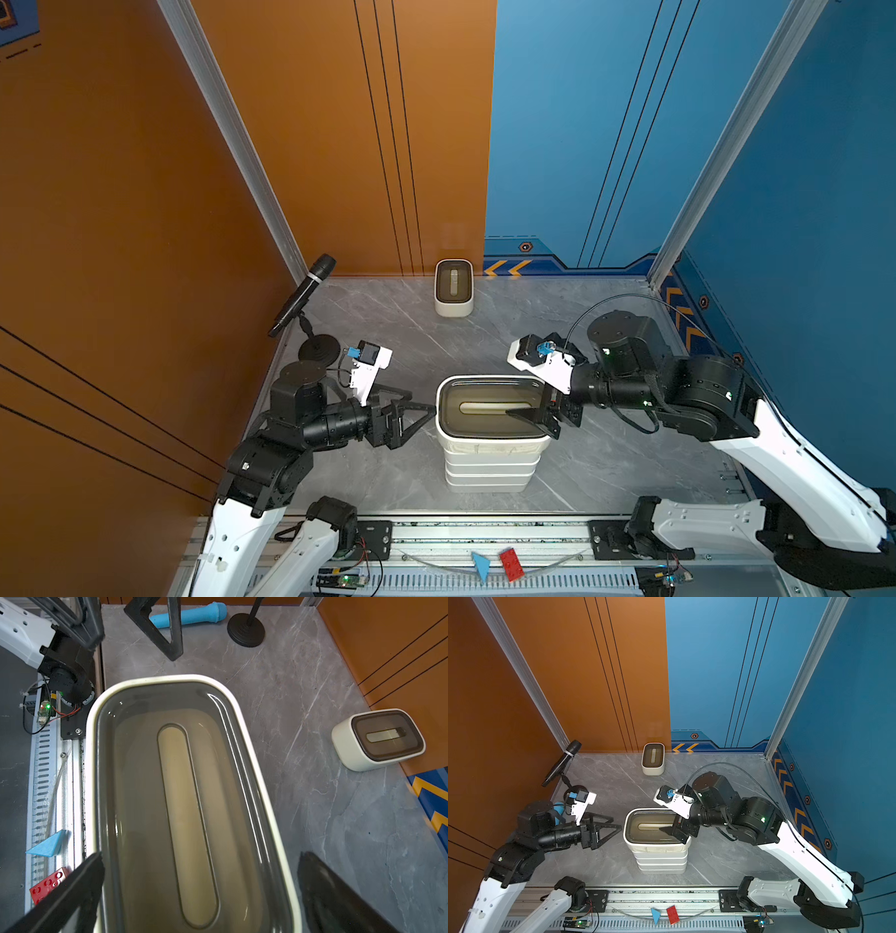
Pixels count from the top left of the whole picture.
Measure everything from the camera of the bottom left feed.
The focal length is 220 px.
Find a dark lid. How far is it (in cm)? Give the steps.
Position in the image: (187, 785)
Edges: (99, 821), (264, 808)
Apparent size = √((264 - 99)² + (821 - 808)²) = 166 px
Physical size ≈ 10.6 cm
Distance = focal length · physical size / apparent size = 220 · 10.6 / 166 = 14.0 cm
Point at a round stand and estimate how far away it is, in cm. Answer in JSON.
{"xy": [246, 629], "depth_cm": 64.3}
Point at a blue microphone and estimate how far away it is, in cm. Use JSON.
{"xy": [187, 618], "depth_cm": 60.6}
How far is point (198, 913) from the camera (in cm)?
12.6
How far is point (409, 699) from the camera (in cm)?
56.3
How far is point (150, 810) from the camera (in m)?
0.142
